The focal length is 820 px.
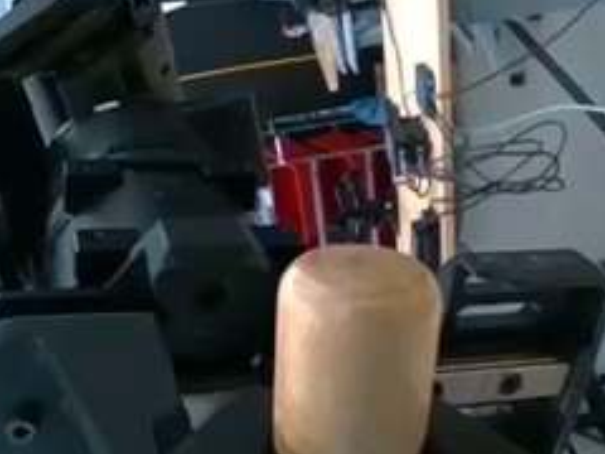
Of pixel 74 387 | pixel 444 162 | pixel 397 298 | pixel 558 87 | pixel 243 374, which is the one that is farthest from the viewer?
pixel 558 87

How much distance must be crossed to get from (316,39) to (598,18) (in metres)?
2.158

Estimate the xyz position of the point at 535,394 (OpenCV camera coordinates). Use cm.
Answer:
(5.4, 3.9, 19.0)

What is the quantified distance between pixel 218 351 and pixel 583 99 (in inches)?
126.90

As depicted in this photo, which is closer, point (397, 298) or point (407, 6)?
point (397, 298)

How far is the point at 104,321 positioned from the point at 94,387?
0.014 meters

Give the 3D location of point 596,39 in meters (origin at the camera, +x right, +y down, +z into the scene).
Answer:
(1.035, -0.660, 3.001)

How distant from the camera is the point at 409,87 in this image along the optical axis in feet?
7.676

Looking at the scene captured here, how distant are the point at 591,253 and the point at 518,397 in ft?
11.073

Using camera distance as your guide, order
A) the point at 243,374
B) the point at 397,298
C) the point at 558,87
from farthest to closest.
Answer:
1. the point at 558,87
2. the point at 243,374
3. the point at 397,298

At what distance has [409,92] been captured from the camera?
235.0 cm

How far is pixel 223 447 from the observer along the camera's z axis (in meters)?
0.084

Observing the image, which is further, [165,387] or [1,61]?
[1,61]

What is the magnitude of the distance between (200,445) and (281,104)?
521.5 centimetres

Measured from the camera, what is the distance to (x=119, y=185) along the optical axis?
0.197 m

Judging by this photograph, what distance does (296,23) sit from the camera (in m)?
5.065

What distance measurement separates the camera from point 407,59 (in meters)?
2.335

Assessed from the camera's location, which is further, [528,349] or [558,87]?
[558,87]

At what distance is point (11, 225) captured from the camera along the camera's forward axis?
0.774 feet

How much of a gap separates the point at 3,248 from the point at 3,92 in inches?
2.05

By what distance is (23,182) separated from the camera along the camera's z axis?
9.81 inches

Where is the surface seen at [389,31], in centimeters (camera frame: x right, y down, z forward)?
(25.7, -58.6, 253.8)

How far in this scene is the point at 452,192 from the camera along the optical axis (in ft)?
7.032
